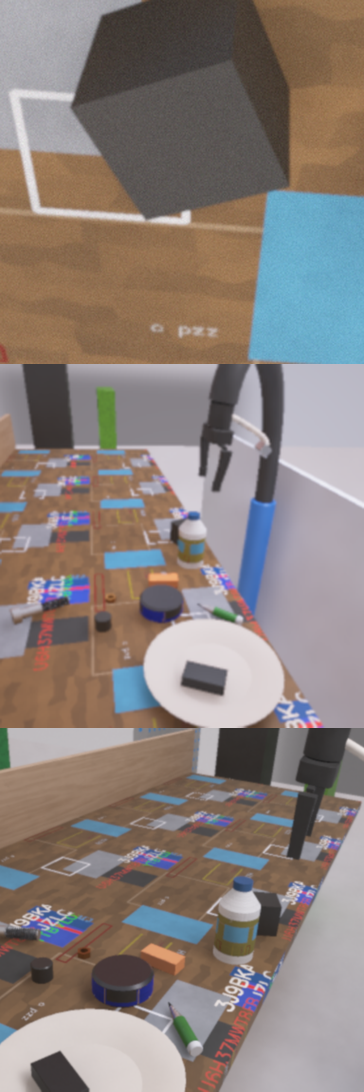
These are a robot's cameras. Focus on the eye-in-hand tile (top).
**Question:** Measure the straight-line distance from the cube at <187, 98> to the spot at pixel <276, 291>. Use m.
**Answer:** Best guess: 0.185 m.

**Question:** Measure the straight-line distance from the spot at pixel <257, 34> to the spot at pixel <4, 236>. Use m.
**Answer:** Best guess: 0.186 m.

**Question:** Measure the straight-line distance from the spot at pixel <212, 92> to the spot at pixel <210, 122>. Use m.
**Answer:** Best guess: 0.013 m.

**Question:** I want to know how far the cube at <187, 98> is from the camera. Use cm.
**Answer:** The cube at <187, 98> sits about 24.1 cm away.

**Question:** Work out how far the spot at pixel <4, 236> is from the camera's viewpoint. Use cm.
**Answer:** Close to 38.8 cm.

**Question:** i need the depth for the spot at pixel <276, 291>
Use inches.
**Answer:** 15.7 in.

